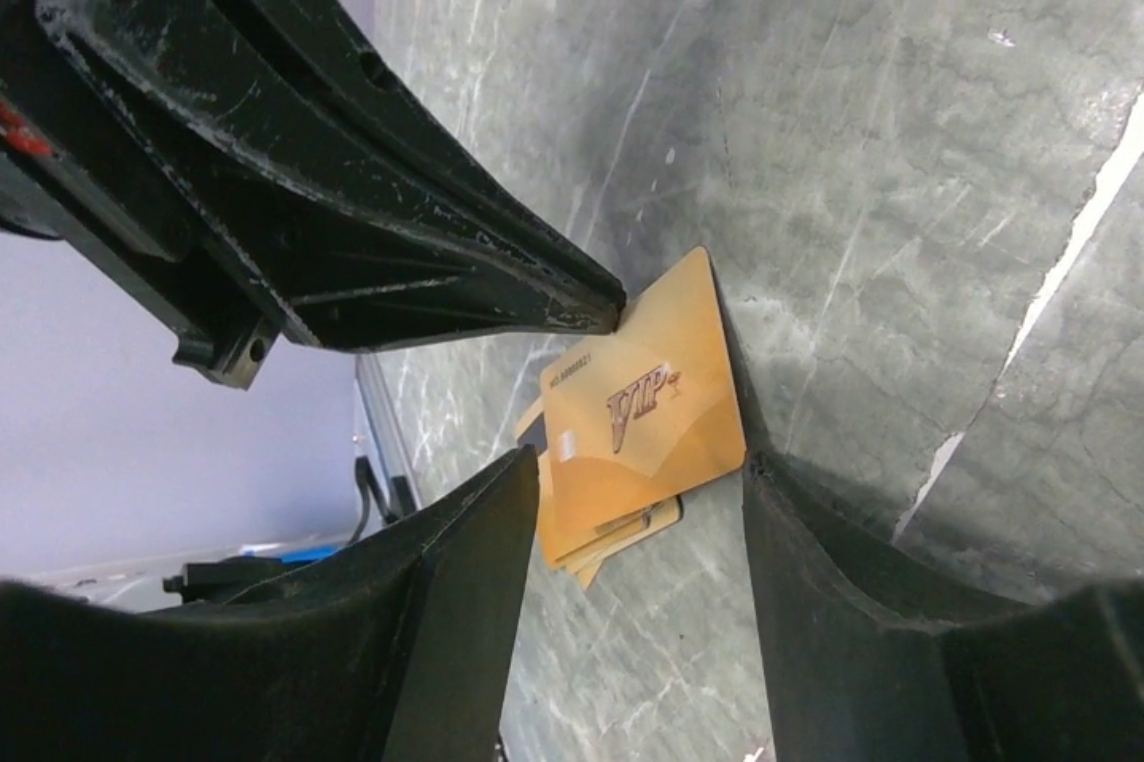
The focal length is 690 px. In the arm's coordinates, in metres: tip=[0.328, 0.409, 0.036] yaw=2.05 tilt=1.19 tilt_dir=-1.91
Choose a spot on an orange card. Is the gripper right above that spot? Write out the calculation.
Orange card: pixel (645, 436)
Going straight down, the gripper lands at: (714, 452)
Gap right in the picture ≈ -0.025 m
Gap up in the picture ≈ 0.000 m
Picture right, in the arm's axes = (cos(yaw), sin(yaw)) = (cos(2.05), sin(2.05)) = (-0.461, 0.887)
Picture up, in the arm's axes = (-sin(yaw), cos(yaw)) = (-0.887, -0.461)
Move = gap right × picture right + gap up × picture up = -0.025 × (-0.461, 0.887) + 0.000 × (-0.887, -0.461) = (0.012, -0.022) m
New position = tip + move = (0.328, 0.409) + (0.012, -0.022) = (0.340, 0.387) m
Length of the move = √(0.012² + (-0.022)²) = 0.025 m
Lined up (within 0.02 m)? 0.025 ≥ 0.02, so no
